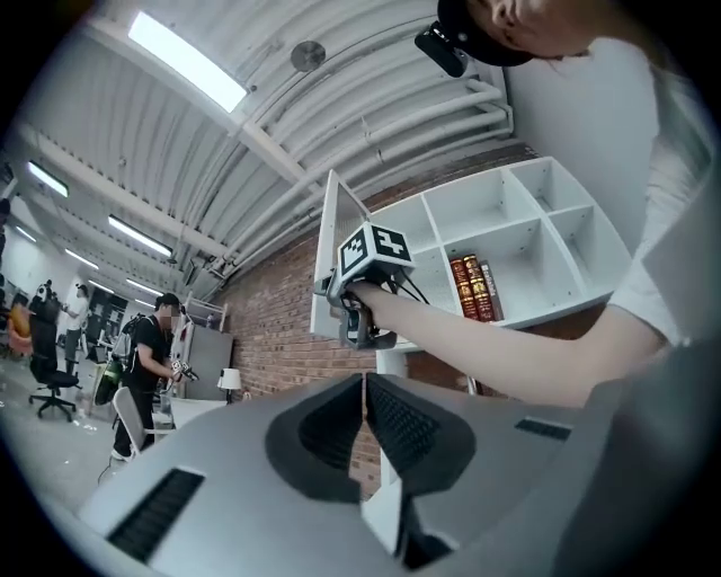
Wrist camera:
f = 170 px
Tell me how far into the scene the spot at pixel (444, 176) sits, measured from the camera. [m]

I'd estimate 1.062 m.

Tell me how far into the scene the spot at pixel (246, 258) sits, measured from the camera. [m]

I'd estimate 2.122 m.

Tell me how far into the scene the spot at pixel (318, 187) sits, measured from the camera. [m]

I'd estimate 1.466 m.

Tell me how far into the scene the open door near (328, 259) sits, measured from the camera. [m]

I'd estimate 0.443 m.

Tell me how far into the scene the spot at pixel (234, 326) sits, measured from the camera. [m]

I'd estimate 2.053 m.

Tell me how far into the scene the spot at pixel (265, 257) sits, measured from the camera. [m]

I'd estimate 2.220 m.

